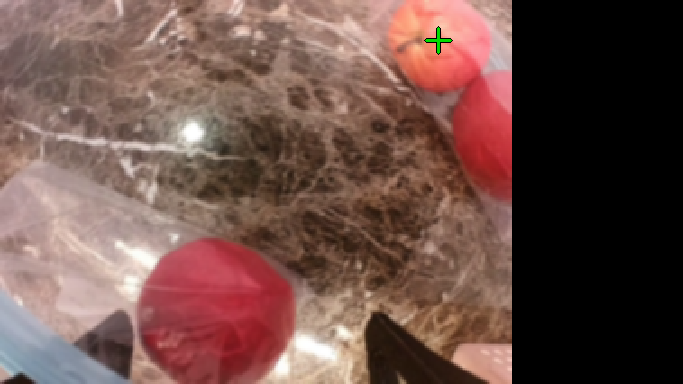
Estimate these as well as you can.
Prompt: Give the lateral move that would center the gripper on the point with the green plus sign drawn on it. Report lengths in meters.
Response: 0.101 metres right

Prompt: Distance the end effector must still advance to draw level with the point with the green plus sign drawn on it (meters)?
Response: 0.070 metres

